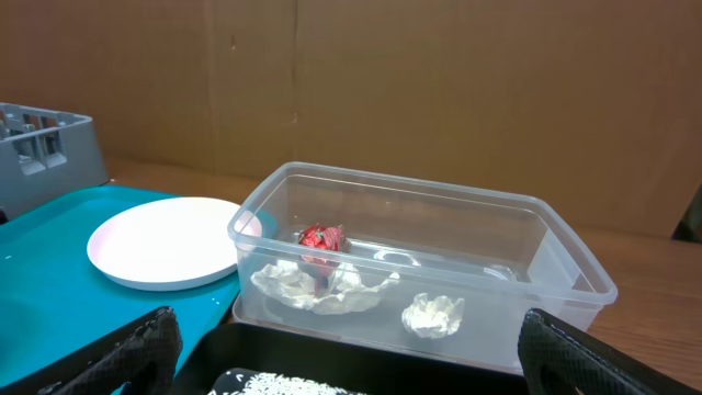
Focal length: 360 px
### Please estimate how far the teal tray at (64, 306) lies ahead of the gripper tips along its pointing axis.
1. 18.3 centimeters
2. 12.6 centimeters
1.

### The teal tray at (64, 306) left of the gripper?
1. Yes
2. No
1.

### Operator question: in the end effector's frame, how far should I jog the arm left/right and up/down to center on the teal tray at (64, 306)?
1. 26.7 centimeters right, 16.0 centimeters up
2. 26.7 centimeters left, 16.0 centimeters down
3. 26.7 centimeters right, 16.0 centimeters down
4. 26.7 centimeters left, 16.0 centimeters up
2.

